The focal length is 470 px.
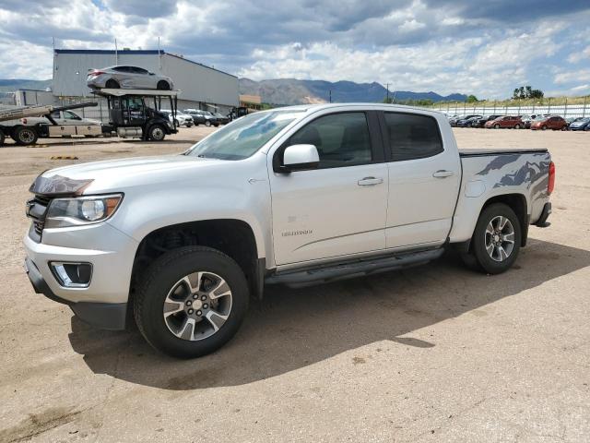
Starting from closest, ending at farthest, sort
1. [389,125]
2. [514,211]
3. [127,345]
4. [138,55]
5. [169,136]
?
[127,345] → [389,125] → [514,211] → [169,136] → [138,55]

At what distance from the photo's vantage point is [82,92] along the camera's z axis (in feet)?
209

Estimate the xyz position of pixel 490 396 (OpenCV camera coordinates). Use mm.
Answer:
(1191, 1062, 2887)

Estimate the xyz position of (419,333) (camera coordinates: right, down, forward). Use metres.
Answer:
(0.99, 0.89, 3.77)

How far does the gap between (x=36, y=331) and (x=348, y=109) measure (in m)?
3.21

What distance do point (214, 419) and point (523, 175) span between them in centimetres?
419

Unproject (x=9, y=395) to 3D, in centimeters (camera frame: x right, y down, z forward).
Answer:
(-179, 109, 298)

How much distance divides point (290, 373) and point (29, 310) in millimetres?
2568

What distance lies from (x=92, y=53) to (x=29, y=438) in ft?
231

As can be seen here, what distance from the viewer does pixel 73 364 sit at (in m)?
3.38

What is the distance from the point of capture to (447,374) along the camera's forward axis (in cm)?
315

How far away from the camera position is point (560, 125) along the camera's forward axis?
4416cm

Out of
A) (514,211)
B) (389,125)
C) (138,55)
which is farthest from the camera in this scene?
(138,55)

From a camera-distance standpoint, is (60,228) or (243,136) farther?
(243,136)

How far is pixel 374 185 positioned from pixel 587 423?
88.2 inches

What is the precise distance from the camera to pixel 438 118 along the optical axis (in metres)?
4.80

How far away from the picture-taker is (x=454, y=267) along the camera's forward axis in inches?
217

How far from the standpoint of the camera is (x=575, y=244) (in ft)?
20.8

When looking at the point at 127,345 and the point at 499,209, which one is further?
the point at 499,209

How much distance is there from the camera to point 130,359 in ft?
11.3

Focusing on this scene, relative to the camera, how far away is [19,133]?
21.9 metres

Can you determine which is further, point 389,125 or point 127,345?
point 389,125

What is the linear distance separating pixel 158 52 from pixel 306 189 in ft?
221
